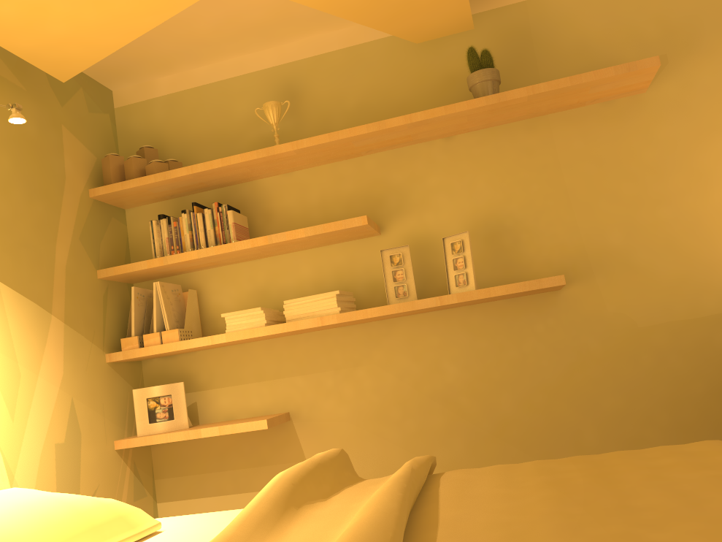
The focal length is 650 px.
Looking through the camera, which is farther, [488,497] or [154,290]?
[154,290]

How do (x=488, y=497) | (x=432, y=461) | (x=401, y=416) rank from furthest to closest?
(x=401, y=416)
(x=432, y=461)
(x=488, y=497)

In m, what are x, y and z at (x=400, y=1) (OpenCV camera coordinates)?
(0.16, -1.08, 2.62)

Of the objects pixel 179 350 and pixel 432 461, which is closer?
pixel 432 461

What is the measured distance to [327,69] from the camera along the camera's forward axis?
3237mm

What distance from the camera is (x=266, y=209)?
3232mm

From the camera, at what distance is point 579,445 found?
9.18 ft

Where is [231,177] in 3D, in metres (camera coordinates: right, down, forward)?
(-0.63, -0.46, 3.16)

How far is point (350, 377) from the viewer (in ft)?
10.0

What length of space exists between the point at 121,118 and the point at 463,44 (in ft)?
6.02

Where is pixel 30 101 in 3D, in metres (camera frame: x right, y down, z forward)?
(-1.45, -0.74, 2.82)

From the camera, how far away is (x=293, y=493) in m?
1.55

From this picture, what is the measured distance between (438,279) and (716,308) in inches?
46.3

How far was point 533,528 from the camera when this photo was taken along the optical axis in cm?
113

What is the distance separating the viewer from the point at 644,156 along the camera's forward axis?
2861 millimetres

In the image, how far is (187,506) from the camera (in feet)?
10.4

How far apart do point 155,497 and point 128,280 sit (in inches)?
42.7

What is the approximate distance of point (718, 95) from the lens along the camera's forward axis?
2.82 metres

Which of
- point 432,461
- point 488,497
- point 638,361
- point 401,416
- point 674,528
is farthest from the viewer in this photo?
point 401,416

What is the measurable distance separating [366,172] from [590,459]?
1.85 meters

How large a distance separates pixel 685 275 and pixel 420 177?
4.04 ft

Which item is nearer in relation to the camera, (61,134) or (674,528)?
(674,528)

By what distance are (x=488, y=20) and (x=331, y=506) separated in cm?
241
